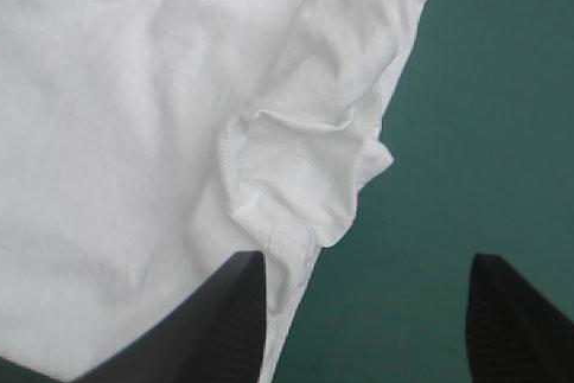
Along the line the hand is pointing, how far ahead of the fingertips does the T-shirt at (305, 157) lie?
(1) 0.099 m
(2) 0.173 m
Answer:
(2) 0.173 m
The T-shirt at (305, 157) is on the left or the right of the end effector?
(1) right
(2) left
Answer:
(2) left
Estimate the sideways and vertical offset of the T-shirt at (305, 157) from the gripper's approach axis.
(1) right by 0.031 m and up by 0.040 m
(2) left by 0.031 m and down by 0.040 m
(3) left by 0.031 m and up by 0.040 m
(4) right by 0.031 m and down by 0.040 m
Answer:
(2) left by 0.031 m and down by 0.040 m
